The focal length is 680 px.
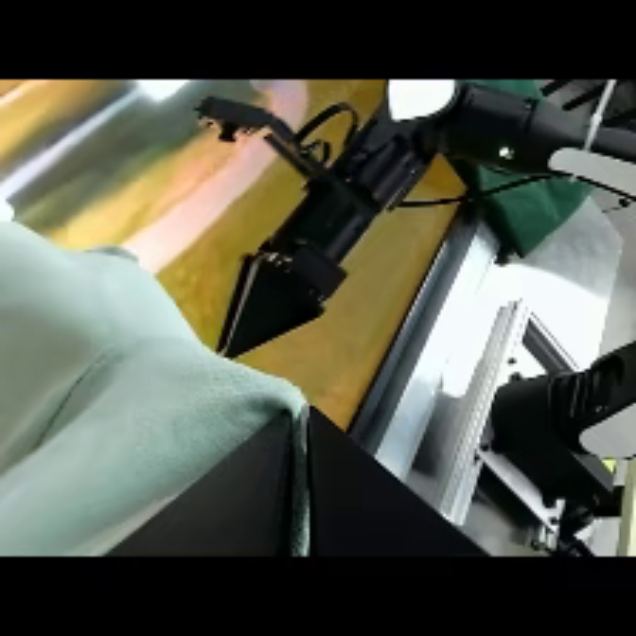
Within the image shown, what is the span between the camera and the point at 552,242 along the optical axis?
97.3cm

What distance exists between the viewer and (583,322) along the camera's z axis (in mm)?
967

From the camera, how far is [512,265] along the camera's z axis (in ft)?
2.92

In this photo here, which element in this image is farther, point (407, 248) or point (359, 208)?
point (407, 248)

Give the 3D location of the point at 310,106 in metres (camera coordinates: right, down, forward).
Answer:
(0.015, -0.235, 0.719)

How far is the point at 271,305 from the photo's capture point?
1.576 ft

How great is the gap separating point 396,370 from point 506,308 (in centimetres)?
21.9

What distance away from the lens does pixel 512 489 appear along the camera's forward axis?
2.384ft

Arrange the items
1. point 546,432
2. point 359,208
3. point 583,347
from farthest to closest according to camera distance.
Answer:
point 583,347 → point 546,432 → point 359,208

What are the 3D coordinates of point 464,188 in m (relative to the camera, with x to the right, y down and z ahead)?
(0.213, -0.179, 0.868)

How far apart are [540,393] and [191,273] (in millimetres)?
379

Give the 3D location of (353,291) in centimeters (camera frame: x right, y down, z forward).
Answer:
(5.9, -4.0, 71.0)

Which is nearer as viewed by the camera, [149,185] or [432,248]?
[149,185]

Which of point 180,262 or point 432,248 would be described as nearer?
point 180,262

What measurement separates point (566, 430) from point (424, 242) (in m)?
0.27

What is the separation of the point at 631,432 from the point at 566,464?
0.11 m

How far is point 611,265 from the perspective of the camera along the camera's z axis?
1.07 meters

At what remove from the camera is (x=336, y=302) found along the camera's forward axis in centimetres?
69.2

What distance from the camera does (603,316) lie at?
1.01 m

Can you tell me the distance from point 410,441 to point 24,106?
1.496ft

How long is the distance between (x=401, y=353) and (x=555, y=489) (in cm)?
22.5

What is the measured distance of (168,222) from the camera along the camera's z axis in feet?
1.87

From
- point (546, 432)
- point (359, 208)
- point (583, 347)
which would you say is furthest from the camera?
point (583, 347)
